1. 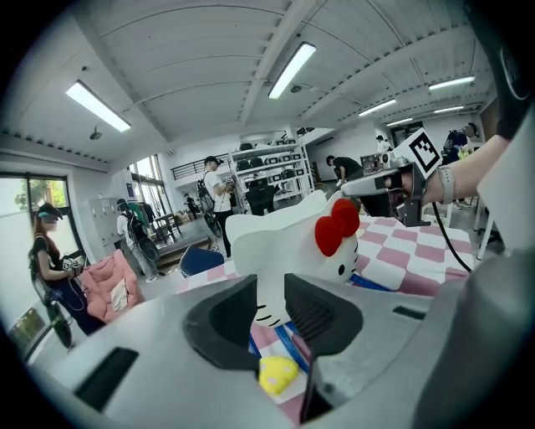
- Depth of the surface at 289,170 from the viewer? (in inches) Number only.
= 132.3
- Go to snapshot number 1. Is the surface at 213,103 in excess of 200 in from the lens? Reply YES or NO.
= NO
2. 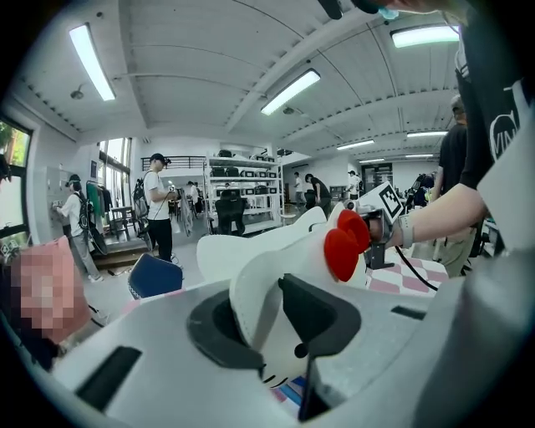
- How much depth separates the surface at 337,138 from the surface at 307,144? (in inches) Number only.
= 26.1
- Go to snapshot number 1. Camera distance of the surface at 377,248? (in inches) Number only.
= 11.5
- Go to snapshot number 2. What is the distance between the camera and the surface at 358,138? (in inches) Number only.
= 142.0
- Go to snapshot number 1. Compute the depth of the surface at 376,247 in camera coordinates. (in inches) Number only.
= 11.8
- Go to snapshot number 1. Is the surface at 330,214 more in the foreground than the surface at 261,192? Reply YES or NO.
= YES
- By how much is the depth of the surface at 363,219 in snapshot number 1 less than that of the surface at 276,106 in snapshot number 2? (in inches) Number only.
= 53.1
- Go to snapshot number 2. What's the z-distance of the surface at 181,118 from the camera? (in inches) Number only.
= 84.7
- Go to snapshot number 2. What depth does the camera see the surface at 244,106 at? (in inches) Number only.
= 81.7
